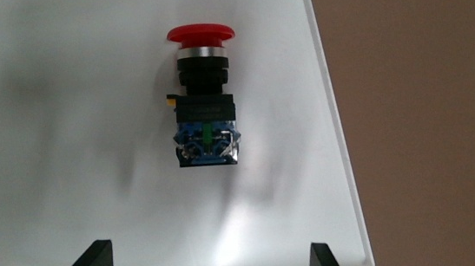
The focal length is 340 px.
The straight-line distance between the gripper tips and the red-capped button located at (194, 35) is 11cm.
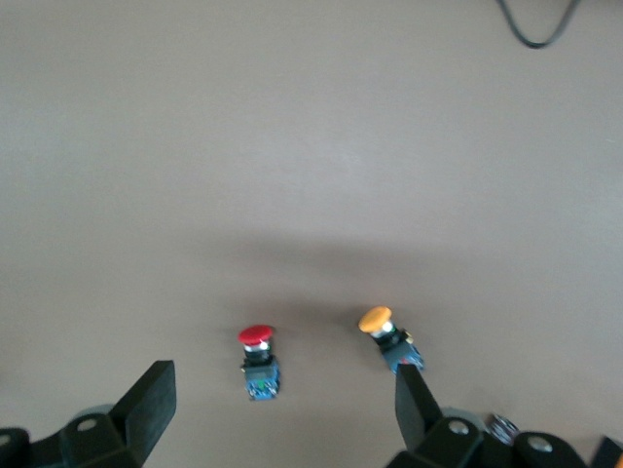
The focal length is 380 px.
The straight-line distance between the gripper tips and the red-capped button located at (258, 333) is 27cm.
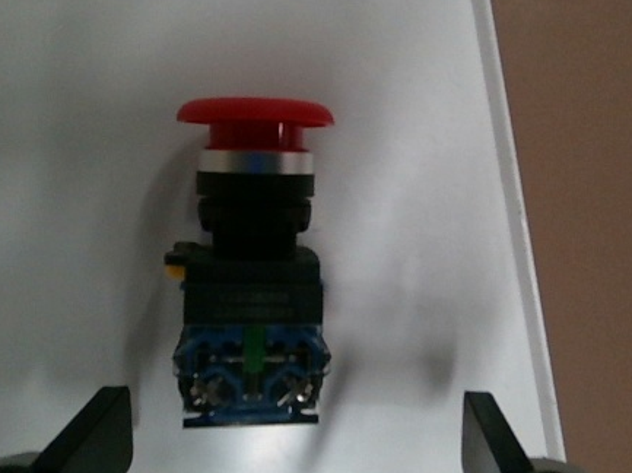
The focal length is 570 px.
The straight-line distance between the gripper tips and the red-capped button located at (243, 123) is 8cm.
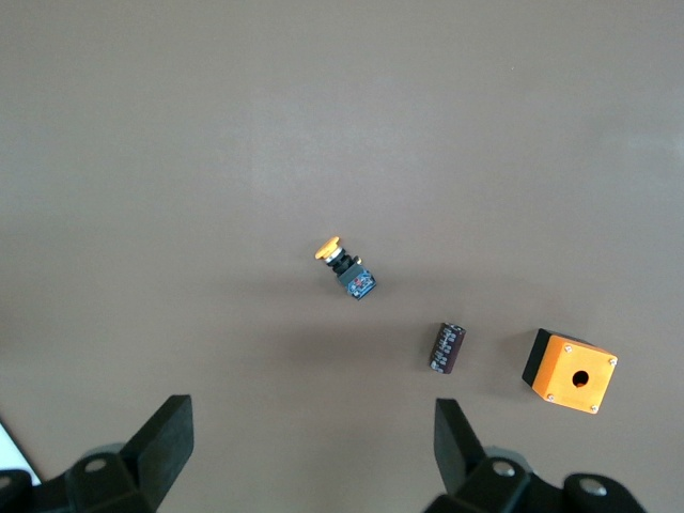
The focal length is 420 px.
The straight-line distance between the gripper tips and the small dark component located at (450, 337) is 40cm.
